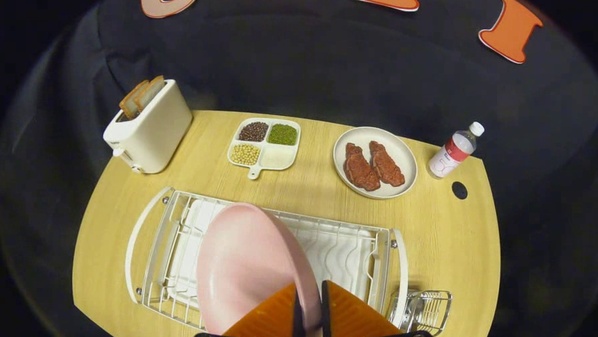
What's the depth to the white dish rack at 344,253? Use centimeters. 35
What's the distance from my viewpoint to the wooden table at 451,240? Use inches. 14
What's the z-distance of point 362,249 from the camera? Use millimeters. 350
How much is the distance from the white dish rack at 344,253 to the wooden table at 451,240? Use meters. 0.25
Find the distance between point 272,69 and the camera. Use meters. 0.51
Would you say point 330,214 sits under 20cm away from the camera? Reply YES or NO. NO
